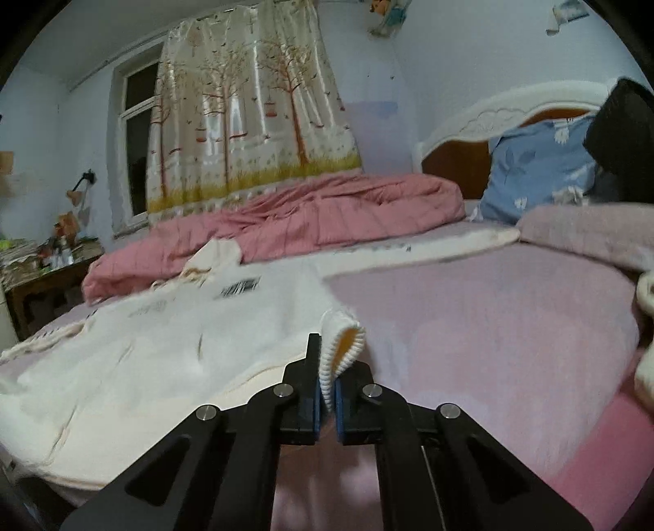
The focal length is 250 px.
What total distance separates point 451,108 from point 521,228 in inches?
39.42

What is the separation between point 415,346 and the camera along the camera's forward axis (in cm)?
19.8

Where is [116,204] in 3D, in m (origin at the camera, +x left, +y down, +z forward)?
(1.589, -0.536, 1.358)

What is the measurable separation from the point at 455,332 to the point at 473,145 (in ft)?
3.703

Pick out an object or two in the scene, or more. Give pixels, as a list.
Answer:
- headboard (510, 102)
- pale pink blanket (589, 233)
- blue pillow (539, 167)

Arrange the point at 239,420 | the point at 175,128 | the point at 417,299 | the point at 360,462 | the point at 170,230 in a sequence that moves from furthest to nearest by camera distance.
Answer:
the point at 175,128, the point at 170,230, the point at 417,299, the point at 360,462, the point at 239,420

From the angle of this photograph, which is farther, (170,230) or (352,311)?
(170,230)

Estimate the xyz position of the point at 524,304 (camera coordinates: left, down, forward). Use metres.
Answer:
(-0.213, 0.032, 0.206)

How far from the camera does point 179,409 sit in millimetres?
138

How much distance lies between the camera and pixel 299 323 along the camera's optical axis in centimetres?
26.1

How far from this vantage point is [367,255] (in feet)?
1.861

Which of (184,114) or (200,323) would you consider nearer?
(200,323)

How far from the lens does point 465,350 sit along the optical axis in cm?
17.6

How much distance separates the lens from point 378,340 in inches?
8.75

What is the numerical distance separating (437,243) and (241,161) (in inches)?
47.61

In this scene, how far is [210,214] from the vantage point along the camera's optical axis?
1045 millimetres

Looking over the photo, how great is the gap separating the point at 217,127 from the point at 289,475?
68.08 inches

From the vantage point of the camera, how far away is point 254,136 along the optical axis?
4.091 ft
